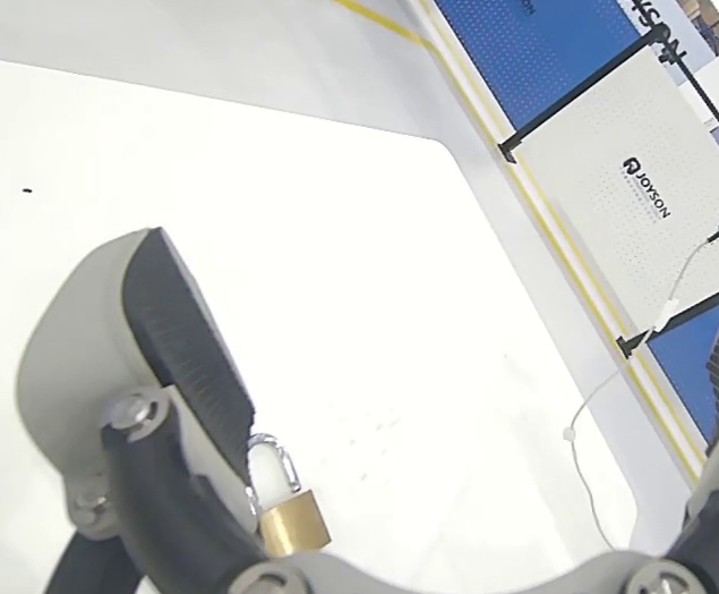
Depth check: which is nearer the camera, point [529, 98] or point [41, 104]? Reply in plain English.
For point [529, 98] versus point [41, 104], closer to the camera is point [41, 104].

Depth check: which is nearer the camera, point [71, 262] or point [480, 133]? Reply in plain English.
For point [71, 262] versus point [480, 133], closer to the camera is point [71, 262].

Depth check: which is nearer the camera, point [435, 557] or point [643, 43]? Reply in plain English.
For point [435, 557] versus point [643, 43], closer to the camera is point [435, 557].

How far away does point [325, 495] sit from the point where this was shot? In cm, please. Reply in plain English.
Seen from the camera, point [325, 495] lies at a depth of 37 cm.

